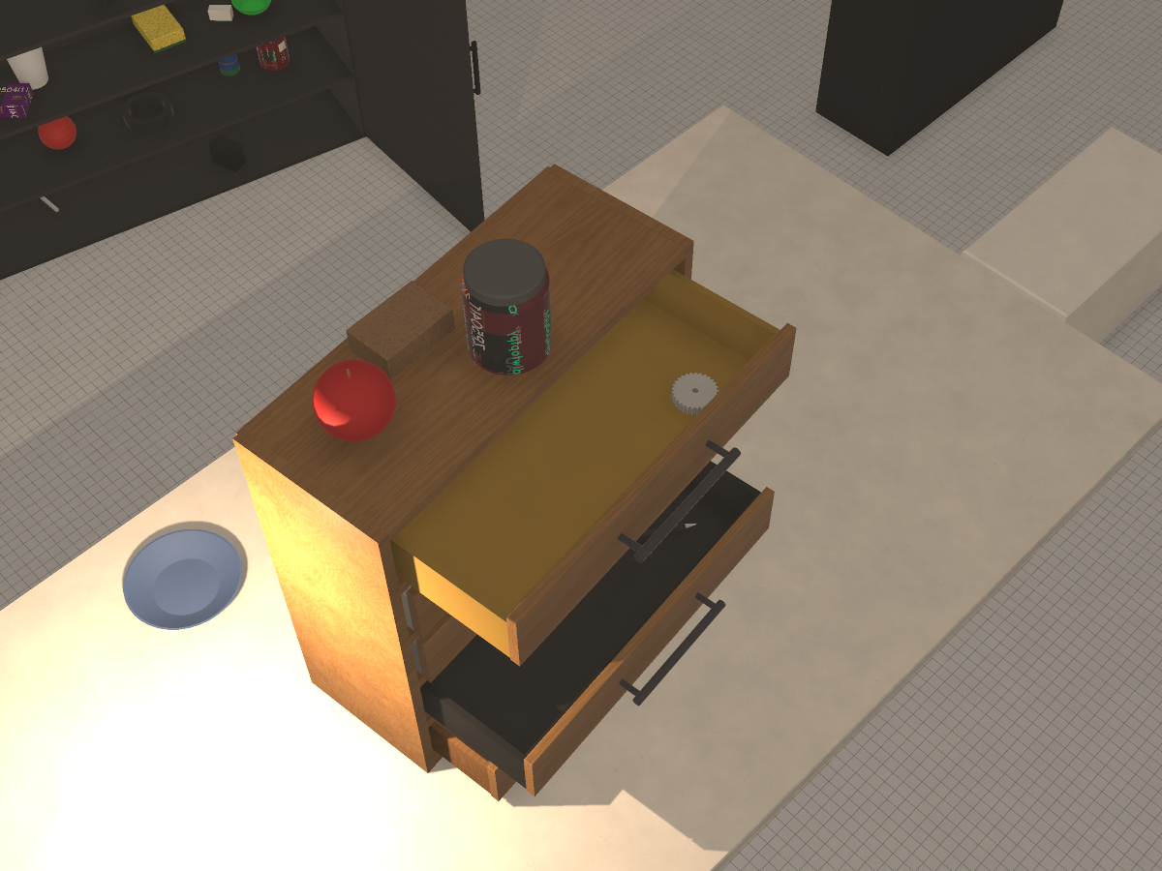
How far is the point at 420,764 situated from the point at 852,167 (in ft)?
6.603

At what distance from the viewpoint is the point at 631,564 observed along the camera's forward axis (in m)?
1.898

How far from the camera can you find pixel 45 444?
116.43 inches

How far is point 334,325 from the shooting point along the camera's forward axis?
3134mm

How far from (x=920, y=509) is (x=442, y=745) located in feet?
2.418

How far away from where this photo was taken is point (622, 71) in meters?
3.608

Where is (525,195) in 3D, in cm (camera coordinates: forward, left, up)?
(172.5, 6.3, 27.3)

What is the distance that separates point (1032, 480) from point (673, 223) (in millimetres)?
700

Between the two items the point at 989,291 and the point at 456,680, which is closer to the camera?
the point at 456,680

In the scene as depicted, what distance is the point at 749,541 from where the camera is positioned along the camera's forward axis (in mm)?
1891

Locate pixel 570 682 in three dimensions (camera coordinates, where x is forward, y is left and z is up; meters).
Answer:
(1.799, 0.012, -0.294)

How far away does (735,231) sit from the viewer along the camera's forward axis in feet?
7.904

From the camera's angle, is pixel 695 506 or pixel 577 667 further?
pixel 695 506

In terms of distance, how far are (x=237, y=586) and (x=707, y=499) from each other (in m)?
0.627

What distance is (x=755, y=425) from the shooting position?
2176 mm

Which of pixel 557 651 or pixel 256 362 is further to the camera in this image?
pixel 256 362

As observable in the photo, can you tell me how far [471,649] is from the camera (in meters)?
1.828

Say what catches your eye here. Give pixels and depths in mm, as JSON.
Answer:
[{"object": "plate", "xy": [182, 579], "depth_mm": 2026}, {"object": "jar", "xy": [506, 307], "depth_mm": 1483}]
